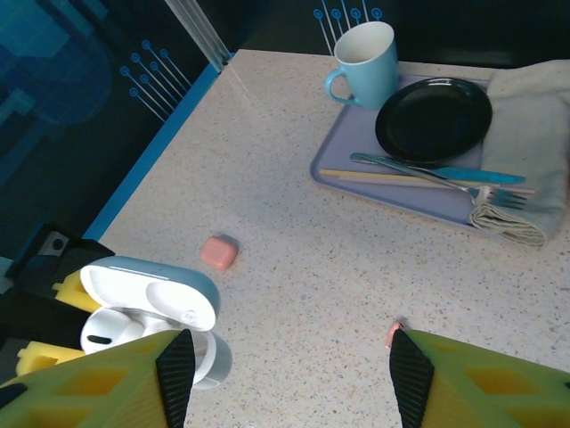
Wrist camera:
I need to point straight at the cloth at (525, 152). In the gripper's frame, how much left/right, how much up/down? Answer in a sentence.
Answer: To line the gripper up with the cloth at (525, 152) in its own frame, it should move 27.9cm right and 3.8cm down.
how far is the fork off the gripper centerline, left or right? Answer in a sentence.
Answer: Centering the tool tip on the fork calls for a sideways translation of 16.9cm right.
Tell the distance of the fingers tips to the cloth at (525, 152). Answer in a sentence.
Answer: The straight-line distance between the gripper tips and the cloth is 43.4cm.
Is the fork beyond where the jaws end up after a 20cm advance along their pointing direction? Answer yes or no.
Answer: yes
